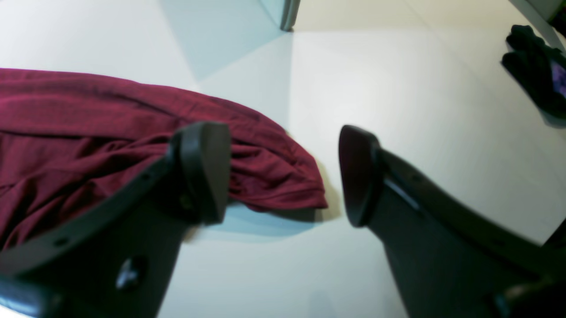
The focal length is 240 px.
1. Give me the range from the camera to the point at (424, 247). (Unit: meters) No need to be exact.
0.06 m
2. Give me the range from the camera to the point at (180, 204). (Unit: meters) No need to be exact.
0.08 m
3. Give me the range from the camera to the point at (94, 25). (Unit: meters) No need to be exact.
0.33 m
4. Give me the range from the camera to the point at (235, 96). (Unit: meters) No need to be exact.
0.32 m
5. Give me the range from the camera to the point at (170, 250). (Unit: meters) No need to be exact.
0.08 m
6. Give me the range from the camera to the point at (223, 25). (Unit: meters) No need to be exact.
0.38 m
